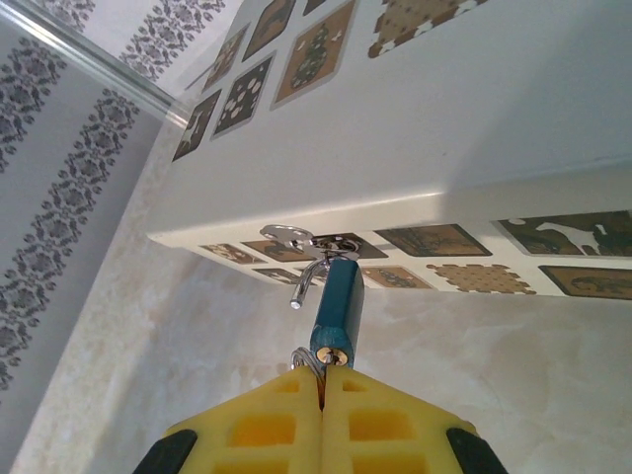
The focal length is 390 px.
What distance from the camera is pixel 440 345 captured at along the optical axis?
0.501ft

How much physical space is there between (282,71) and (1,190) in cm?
64.2

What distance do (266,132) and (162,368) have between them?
24.6cm

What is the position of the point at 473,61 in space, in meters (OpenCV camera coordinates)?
(0.035, -0.040, 0.086)

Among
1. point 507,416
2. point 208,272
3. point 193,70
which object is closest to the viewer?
point 507,416

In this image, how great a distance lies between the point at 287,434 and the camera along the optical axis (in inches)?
2.81

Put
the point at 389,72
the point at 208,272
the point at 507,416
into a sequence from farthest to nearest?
the point at 208,272, the point at 507,416, the point at 389,72

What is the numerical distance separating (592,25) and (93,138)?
0.780 meters

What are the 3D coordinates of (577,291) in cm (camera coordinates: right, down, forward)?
(8.1, 1.6, 11.9)

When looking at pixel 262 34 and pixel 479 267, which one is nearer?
pixel 479 267

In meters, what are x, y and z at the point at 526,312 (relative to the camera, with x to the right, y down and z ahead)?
(0.073, 0.025, 0.134)

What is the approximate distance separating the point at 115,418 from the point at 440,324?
0.320 meters

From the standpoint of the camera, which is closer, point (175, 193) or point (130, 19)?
point (175, 193)

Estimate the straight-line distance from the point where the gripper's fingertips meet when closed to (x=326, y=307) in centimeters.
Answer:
1.9

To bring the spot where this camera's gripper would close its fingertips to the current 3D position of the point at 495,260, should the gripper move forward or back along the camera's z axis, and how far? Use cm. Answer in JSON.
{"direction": "forward", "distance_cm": 1.8}

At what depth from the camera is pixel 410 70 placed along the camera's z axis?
10.0 centimetres

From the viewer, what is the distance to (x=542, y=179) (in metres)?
0.069

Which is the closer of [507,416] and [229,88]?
[507,416]

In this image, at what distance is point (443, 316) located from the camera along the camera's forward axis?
156mm

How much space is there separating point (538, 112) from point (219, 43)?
64.8cm

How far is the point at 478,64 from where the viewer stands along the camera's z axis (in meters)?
0.085

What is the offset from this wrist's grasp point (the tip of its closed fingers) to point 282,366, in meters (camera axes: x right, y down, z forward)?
(-0.019, 0.034, 0.119)

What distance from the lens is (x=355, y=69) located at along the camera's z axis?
0.386 ft

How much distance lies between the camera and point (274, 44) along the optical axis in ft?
0.581

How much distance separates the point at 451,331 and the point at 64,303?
2.197 feet

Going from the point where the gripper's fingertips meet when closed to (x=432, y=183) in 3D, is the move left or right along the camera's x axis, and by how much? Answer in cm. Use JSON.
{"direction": "right", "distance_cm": 2.4}

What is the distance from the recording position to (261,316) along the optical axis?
0.247 meters
